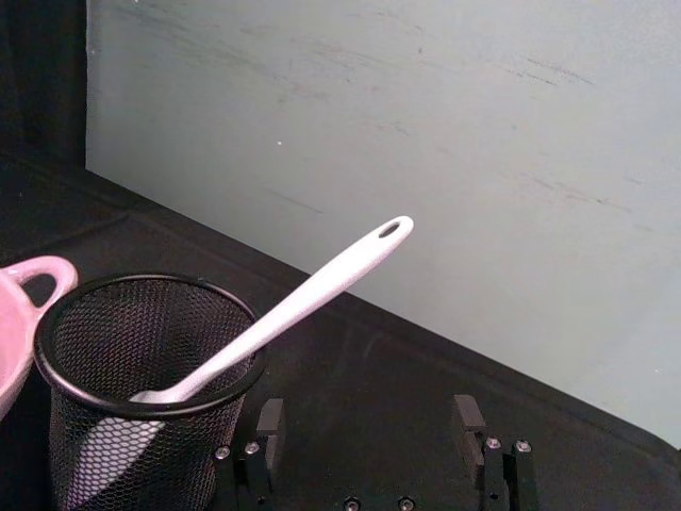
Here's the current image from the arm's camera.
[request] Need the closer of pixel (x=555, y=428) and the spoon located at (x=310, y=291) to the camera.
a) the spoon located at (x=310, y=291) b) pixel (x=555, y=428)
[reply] a
